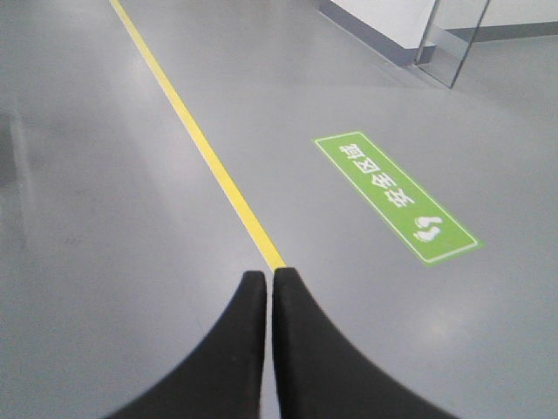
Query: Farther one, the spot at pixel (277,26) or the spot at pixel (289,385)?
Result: spot at pixel (277,26)
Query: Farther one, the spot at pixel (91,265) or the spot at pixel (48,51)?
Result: spot at pixel (48,51)
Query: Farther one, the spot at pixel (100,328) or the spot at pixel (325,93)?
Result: spot at pixel (325,93)
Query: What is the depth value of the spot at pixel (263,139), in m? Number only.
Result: 1.93
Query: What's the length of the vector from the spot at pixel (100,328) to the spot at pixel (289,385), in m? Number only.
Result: 1.20
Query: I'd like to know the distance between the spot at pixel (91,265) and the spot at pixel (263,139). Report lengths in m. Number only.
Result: 0.93
